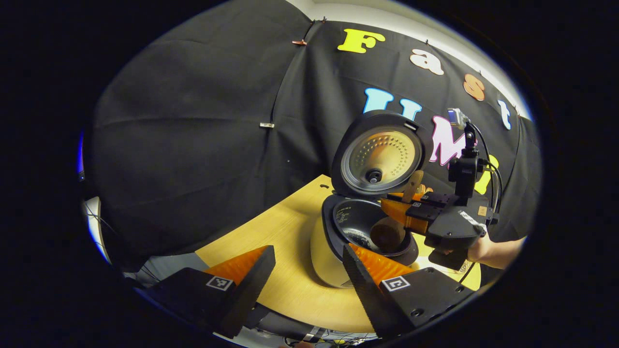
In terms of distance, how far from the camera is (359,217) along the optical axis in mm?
411

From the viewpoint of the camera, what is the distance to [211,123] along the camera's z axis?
53.9 cm

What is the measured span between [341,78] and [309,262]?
3.354ft

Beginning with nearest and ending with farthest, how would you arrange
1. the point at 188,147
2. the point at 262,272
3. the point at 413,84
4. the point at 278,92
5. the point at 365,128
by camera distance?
the point at 262,272 → the point at 365,128 → the point at 188,147 → the point at 413,84 → the point at 278,92

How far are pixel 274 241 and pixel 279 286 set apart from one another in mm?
149

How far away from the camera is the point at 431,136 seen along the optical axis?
254 millimetres

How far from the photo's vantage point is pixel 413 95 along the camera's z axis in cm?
61.1

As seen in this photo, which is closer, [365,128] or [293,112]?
[365,128]

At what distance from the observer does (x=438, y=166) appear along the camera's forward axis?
662mm

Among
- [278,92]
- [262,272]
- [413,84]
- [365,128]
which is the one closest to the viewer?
[262,272]

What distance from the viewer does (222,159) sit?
682 millimetres

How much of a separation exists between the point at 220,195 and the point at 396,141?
2.795 ft

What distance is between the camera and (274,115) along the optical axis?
0.88 meters

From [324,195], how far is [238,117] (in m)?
0.61

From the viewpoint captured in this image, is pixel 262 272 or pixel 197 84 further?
pixel 197 84

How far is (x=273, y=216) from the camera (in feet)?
1.55

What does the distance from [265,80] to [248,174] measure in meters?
0.65

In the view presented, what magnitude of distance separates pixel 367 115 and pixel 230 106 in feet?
2.06

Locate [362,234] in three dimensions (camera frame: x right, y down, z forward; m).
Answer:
(0.155, 0.192, 0.413)

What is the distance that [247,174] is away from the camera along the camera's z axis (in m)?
0.91

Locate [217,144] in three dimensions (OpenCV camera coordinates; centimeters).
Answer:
(-43.7, -17.4, 62.4)

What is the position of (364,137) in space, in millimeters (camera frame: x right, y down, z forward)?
(113, -92, 297)
